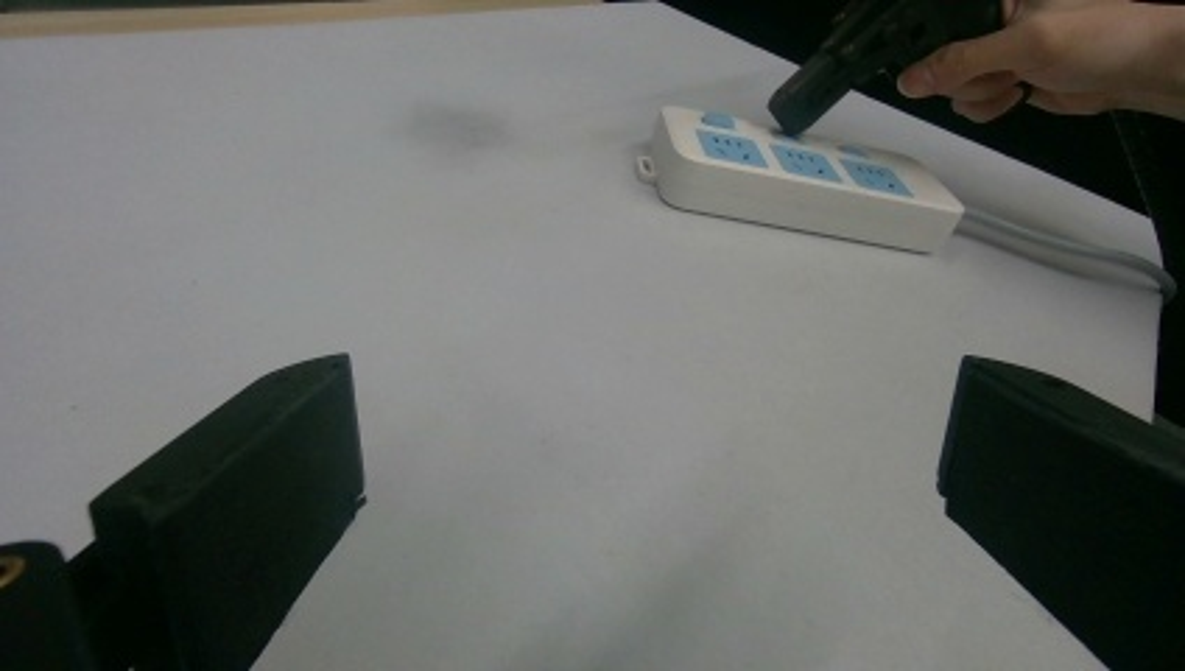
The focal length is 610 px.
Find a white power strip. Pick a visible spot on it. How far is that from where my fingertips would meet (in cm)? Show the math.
Where the fingertips would meet: pixel (644, 376), depth: about 11.4 cm
White power strip: pixel (803, 183), depth: about 30.5 cm
Ahead = object depth - fingertip depth = 30.5 - 11.4 = 19.1 cm
Right of the fingertips: about 9.7 cm
Down from the fingertips: about -8.5 cm
Distance = sqrt(ahead^2 + right^2 + down^2) = sqrt(19.1^2 + 9.7^2 + (-8.5)^2) = 23.0 cm
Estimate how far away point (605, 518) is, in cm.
17.5
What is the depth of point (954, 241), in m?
0.359
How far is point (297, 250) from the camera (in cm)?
23.1
